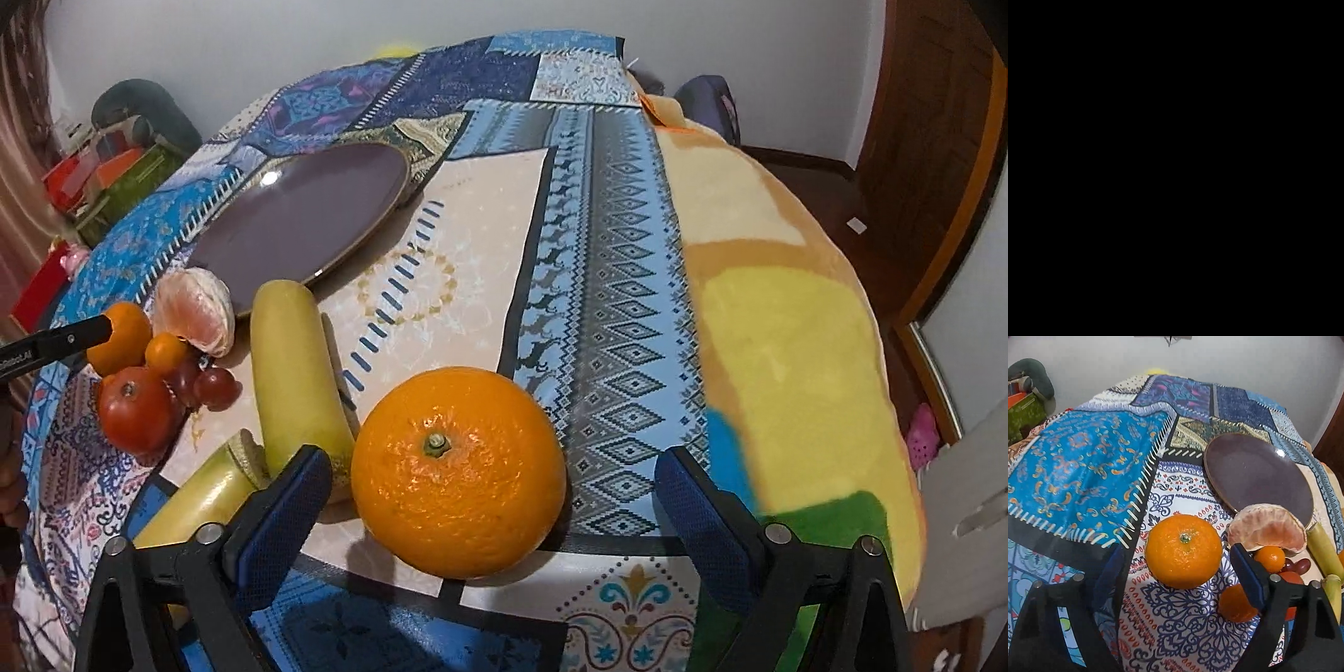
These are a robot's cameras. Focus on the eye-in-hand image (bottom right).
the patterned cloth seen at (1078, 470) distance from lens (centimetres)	16.2
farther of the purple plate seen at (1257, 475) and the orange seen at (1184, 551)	purple plate
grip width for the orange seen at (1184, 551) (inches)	2.3
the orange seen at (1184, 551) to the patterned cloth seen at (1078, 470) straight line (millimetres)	154
